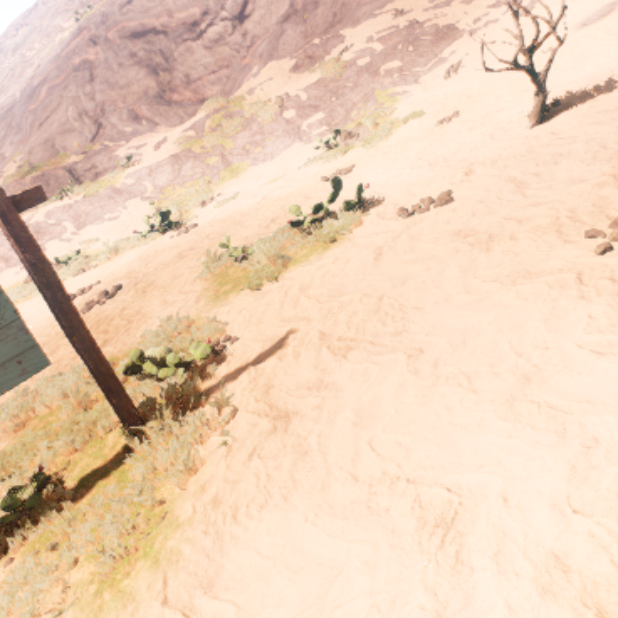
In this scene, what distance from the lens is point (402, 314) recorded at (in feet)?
15.2

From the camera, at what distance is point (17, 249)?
399 cm

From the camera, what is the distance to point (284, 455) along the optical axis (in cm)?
362

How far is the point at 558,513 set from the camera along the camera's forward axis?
8.06ft

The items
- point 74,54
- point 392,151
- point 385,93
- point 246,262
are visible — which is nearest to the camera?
point 246,262

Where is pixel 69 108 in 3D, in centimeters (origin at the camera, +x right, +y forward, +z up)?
(-1100, 2379, 929)

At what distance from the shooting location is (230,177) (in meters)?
16.7

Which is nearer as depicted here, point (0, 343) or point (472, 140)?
point (0, 343)

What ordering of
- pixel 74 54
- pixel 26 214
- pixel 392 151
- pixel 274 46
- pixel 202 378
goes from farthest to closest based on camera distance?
1. pixel 74 54
2. pixel 274 46
3. pixel 26 214
4. pixel 392 151
5. pixel 202 378

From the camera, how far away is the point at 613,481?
2.45 meters

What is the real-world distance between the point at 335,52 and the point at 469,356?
18.7 meters

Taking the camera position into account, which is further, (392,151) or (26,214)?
(26,214)

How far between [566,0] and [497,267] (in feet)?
43.4

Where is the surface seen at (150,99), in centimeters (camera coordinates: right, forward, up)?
(-720, 2339, 954)

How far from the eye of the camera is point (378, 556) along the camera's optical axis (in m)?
2.68

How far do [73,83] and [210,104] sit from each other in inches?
360

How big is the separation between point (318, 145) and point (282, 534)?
14.1m

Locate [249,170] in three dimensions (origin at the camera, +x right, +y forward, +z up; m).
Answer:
(-1.89, 16.59, 4.44)

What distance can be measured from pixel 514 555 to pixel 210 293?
5.74 m

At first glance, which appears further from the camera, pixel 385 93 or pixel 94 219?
pixel 94 219

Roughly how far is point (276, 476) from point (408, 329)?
61.3 inches

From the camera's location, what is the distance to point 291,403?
13.6 feet

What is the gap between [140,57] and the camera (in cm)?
2415
